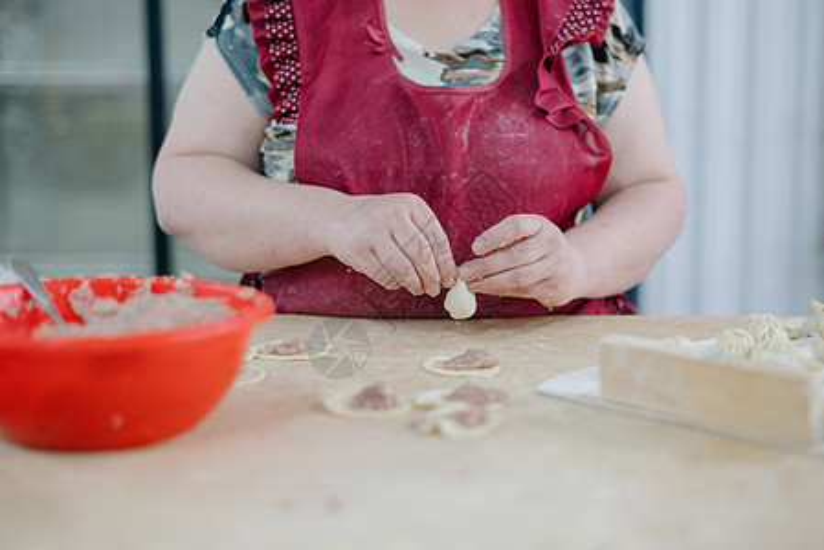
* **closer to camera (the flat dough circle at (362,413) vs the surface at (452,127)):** The flat dough circle at (362,413).
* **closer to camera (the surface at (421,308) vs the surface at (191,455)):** The surface at (191,455).
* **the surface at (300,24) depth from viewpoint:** 4.9 ft.
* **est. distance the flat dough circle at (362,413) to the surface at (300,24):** 1.9 ft.
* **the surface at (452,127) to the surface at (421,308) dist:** 0.7 ft.
